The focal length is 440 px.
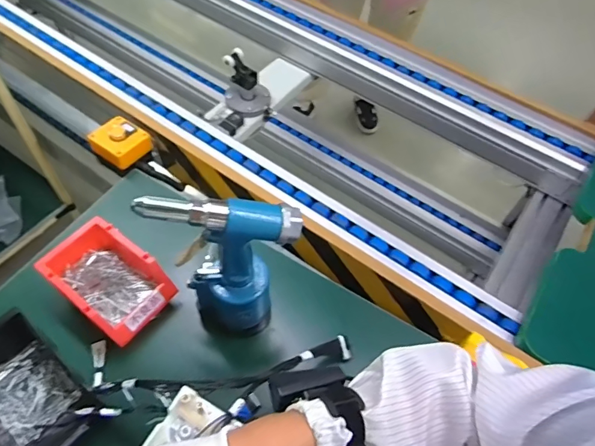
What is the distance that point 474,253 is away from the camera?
1.232 meters

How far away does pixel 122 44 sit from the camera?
1.726 m

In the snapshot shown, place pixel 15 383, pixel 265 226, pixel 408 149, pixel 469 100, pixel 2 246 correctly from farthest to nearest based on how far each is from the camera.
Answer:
pixel 408 149 > pixel 2 246 > pixel 469 100 > pixel 15 383 > pixel 265 226

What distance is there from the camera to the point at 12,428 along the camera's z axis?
54.9cm

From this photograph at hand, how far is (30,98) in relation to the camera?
1429 millimetres

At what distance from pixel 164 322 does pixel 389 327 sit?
0.339 meters

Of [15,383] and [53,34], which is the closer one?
[15,383]

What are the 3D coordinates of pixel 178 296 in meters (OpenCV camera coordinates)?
(-0.184, 0.113, 0.683)

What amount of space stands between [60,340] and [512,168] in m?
0.924

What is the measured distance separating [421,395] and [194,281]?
310 mm

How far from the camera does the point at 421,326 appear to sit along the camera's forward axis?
0.682 metres

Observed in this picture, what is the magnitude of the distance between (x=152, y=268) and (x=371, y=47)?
76.9 centimetres

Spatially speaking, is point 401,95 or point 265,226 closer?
point 265,226

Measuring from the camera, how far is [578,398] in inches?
12.53

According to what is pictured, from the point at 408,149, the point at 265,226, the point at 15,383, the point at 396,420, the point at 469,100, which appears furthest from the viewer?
the point at 408,149

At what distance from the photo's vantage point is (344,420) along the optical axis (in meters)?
0.352

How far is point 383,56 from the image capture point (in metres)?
1.055

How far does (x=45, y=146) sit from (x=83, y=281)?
903mm

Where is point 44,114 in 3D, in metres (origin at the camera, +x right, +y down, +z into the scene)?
(-0.829, -0.356, 1.451)

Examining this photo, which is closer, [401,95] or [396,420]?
[396,420]

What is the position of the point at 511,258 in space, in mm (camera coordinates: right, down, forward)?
(451, 74, 934)

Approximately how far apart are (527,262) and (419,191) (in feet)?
1.596

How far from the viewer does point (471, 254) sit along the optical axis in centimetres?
123.8
